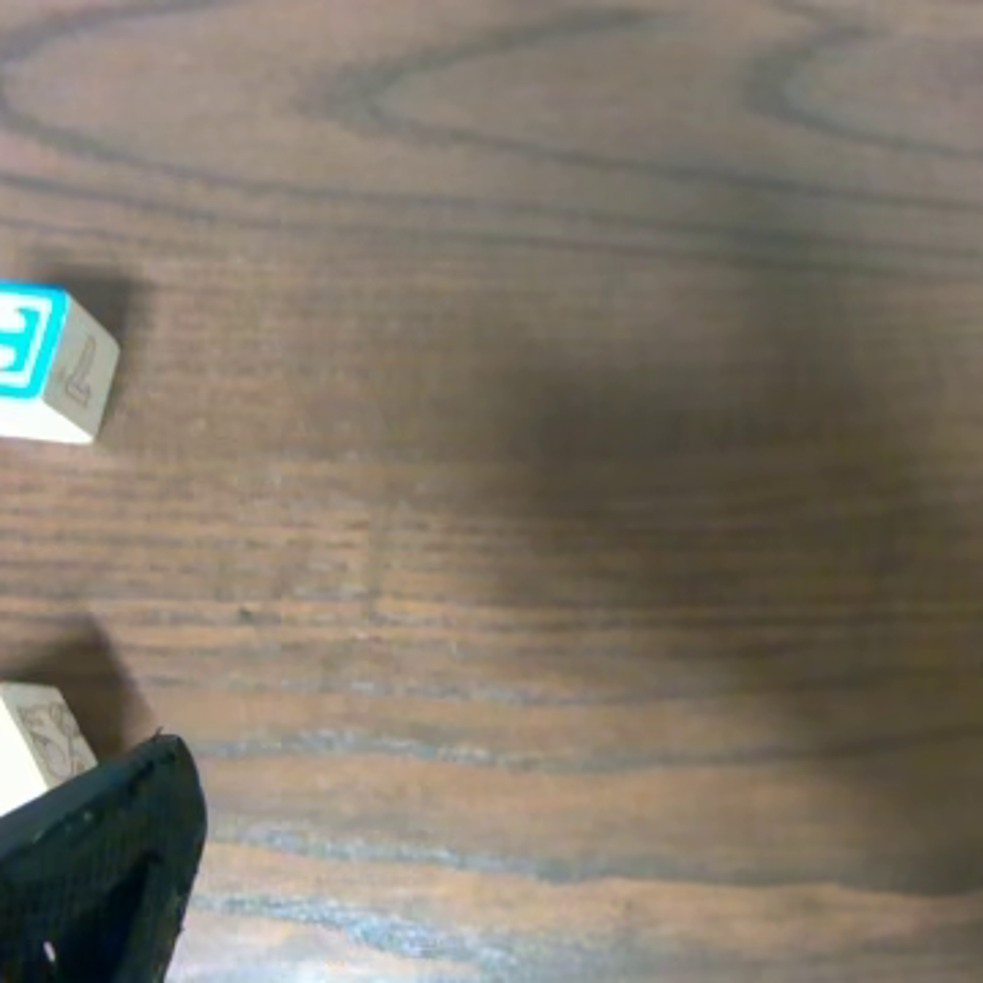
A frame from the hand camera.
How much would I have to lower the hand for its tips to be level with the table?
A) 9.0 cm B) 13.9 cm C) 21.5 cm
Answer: B
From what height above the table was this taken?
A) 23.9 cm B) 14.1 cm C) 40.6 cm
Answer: A
